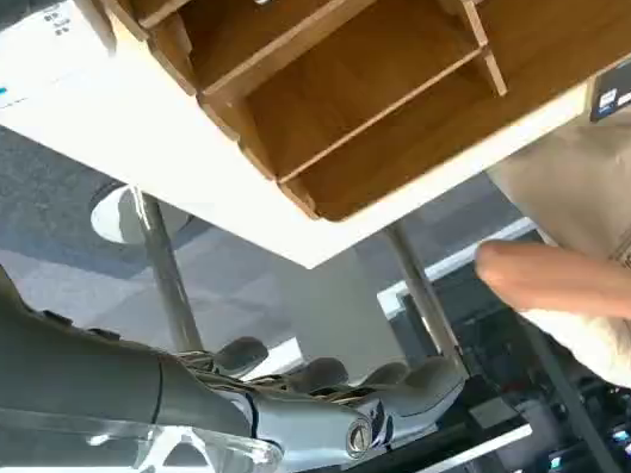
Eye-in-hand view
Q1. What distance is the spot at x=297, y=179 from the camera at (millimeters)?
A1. Maybe 253 mm.

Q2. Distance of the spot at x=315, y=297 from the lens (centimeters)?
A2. Maybe 115.7 cm.

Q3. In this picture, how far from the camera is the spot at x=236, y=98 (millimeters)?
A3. Its depth is about 238 mm.

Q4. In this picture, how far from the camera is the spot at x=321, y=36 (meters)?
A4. Looks like 0.240 m.

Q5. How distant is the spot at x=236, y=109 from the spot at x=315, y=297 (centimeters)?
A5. I get 94.9 cm.

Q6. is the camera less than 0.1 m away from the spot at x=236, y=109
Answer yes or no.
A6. no

